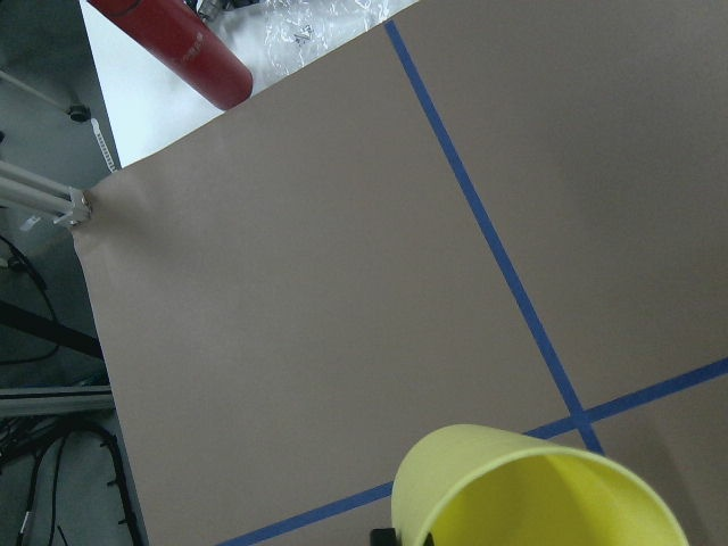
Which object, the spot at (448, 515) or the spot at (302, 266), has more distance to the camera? The spot at (302, 266)
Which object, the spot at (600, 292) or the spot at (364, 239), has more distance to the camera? The spot at (364, 239)
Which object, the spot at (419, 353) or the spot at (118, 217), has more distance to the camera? The spot at (118, 217)
